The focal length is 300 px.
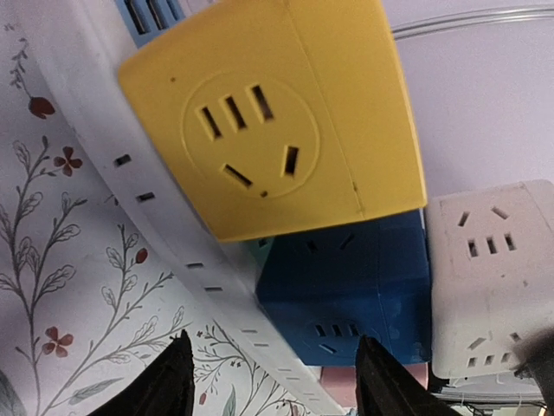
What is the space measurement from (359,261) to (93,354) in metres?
0.117

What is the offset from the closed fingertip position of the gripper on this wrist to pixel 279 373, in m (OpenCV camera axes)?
(0.002, 0.038, 0.046)

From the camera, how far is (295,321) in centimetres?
9.9

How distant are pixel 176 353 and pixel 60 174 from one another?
0.084 metres

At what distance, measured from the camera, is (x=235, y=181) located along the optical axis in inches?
2.66

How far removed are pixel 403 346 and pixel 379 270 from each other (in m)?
0.036

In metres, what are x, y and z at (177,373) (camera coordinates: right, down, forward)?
(-0.029, 0.051, 0.075)

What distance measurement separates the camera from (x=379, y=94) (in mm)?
49

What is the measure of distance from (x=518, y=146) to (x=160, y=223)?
76.6 cm

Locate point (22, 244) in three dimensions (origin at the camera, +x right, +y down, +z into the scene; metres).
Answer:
(-0.096, 0.015, 0.083)

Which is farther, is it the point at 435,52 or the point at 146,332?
the point at 435,52

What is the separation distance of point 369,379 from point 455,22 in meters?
0.812

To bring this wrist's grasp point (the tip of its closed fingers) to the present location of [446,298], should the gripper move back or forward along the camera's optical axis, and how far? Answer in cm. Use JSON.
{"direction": "back", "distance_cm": 2.6}

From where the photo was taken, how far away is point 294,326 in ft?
0.330

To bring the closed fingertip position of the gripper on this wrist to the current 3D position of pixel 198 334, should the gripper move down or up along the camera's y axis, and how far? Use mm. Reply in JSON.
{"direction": "down", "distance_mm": 23}

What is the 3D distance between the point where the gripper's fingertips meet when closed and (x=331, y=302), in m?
0.029

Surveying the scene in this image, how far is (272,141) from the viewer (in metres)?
0.059

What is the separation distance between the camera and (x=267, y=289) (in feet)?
0.316

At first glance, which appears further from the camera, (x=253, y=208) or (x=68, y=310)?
(x=68, y=310)

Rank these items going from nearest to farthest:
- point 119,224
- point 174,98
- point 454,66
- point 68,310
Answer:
point 174,98, point 68,310, point 119,224, point 454,66

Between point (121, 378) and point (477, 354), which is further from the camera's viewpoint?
point (121, 378)

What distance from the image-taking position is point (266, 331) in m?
0.110

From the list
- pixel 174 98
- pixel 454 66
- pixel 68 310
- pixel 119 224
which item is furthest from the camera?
pixel 454 66

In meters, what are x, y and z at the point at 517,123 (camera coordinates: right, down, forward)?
(0.576, -0.191, 0.518)

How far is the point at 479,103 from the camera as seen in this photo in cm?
56.7

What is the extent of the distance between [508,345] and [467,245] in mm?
37

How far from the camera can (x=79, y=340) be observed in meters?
0.097
